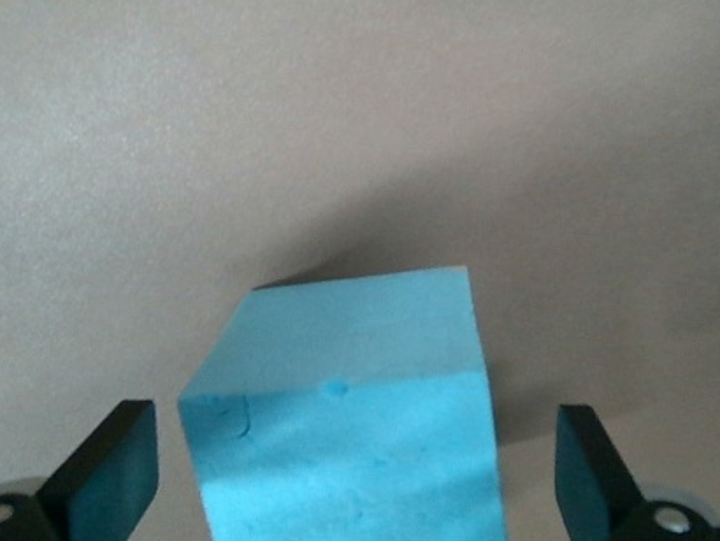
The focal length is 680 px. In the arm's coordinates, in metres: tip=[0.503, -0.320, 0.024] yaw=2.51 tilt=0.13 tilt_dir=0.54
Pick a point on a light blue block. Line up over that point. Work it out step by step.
Light blue block: at (338, 415)
Where the gripper would land: (357, 438)
Gap right in the image: about 0.001 m
Gap up in the image: about 0.026 m
Image right, in the arm's axes = (cos(yaw), sin(yaw)) = (cos(2.51), sin(2.51)) = (-0.807, 0.590)
Image up, in the arm's axes = (-sin(yaw), cos(yaw)) = (-0.590, -0.807)
Move = gap right * image right + gap up * image up = 0.001 * (-0.807, 0.590) + 0.026 * (-0.590, -0.807) = (-0.016, -0.020) m
Goal = tip + move = (0.503, -0.320) + (-0.016, -0.020) = (0.487, -0.340) m
Distance to move = sqrt((-0.016)^2 + (-0.020)^2) = 0.026 m
Lined up before the move (within 0.02 m)? 0.026 >= 0.02, so no
